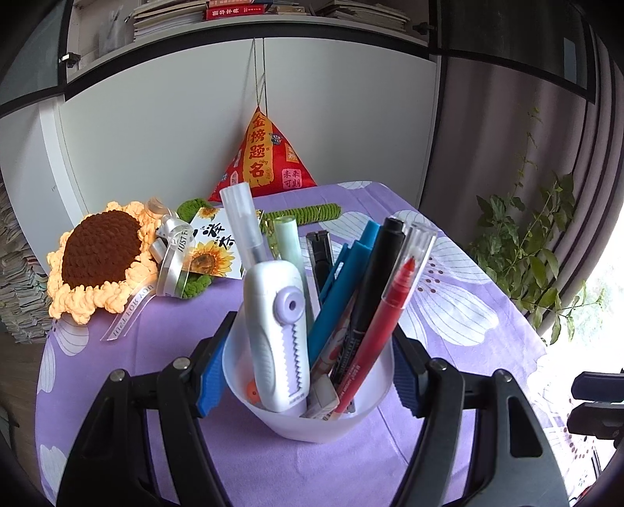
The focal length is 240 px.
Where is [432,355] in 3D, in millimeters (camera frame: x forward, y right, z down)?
(177, 104, 88)

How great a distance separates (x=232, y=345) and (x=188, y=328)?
13.4cm

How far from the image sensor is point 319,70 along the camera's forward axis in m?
0.44

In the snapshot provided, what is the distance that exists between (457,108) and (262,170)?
26.37 inches

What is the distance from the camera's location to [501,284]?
1.341ft

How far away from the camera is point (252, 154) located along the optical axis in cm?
41.7

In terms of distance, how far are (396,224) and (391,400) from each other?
142mm

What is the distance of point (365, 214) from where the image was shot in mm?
344

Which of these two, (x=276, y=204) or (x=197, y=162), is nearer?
(x=276, y=204)

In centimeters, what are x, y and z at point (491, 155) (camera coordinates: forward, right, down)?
(51.9, 52.9, -29.7)

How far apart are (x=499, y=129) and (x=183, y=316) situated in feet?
2.70

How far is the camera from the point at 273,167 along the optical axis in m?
0.41

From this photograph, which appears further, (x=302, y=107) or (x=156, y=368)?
(x=302, y=107)

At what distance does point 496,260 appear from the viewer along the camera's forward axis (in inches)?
16.14

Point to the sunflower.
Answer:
[101, 254]

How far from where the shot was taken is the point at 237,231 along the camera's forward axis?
0.316ft

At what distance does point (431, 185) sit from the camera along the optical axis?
2.612ft

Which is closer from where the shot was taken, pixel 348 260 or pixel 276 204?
pixel 348 260
